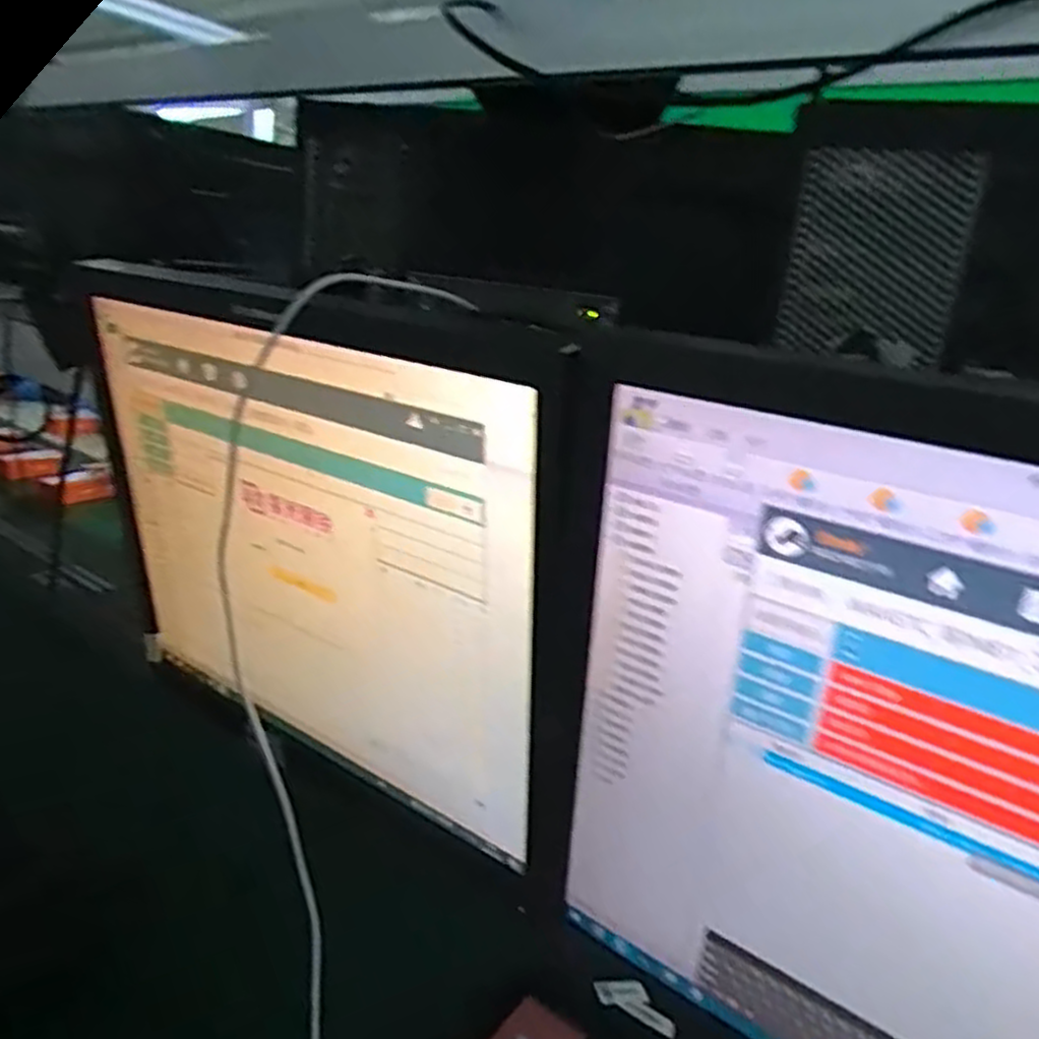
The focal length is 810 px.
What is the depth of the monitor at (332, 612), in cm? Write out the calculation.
Opposite edges: (534, 326), (539, 889)
Real span ≈ 33.3 cm
Span in the image = sqrt((539 - 534)^2 + (889 - 326)^2) = 563 px
Depth = focal length * real span / span in the image = 810 * 33.3 / 563 = 47.9 cm
